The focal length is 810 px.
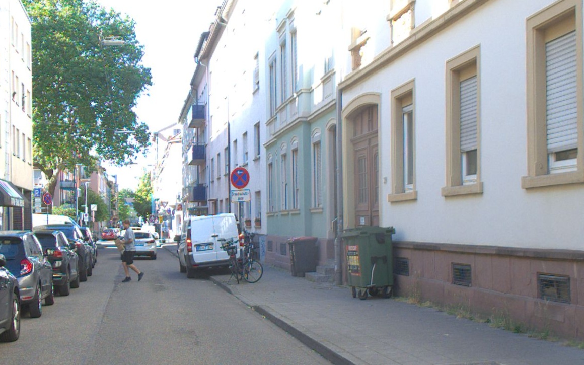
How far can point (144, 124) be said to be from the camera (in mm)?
77300

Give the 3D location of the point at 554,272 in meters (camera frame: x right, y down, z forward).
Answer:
(3.25, 1.07, 10.36)

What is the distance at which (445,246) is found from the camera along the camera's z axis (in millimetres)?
13780

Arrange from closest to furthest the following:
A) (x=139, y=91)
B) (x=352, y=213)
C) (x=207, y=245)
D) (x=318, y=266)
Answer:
(x=352, y=213)
(x=318, y=266)
(x=207, y=245)
(x=139, y=91)

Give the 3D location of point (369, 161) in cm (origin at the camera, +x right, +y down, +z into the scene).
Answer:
(176, -45, 1884)

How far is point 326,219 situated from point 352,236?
6.37m

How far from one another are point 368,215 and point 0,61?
84.4 ft

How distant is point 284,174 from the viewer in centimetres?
2773

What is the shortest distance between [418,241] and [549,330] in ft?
16.2

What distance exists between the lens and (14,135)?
4234cm

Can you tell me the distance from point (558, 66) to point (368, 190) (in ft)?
28.6

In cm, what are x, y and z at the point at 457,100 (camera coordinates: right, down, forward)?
(271, -128, 1369)

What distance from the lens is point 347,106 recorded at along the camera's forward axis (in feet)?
65.3

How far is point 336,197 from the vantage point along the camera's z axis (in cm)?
2218

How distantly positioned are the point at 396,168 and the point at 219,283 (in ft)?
27.5

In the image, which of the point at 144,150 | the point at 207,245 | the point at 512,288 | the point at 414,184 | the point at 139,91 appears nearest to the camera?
the point at 512,288

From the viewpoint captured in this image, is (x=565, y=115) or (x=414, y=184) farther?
(x=414, y=184)

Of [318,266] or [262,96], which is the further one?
[262,96]

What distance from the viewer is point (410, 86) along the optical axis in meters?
15.7

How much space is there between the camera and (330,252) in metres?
22.0

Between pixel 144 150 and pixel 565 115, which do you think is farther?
pixel 144 150

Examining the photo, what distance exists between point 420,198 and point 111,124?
5410 centimetres

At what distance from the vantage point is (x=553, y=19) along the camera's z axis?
34.7 feet
